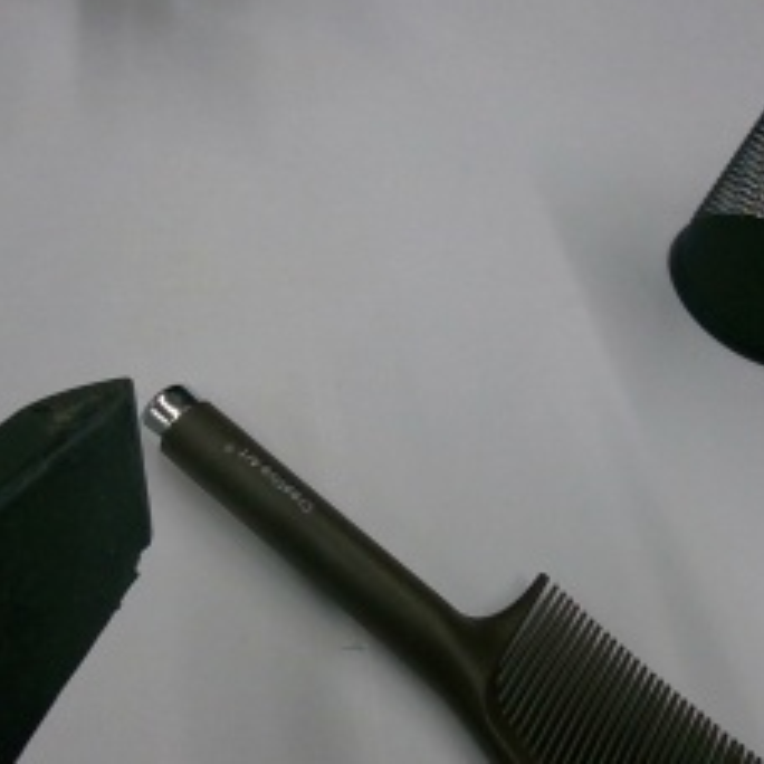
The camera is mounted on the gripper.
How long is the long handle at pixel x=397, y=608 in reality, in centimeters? 11 centimeters
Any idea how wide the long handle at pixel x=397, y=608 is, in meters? 0.02 meters
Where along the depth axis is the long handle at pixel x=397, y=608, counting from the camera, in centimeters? 19 centimeters
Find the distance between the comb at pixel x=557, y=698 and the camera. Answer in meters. 0.19 meters
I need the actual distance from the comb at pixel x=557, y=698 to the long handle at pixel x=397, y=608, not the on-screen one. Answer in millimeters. 47 millimeters
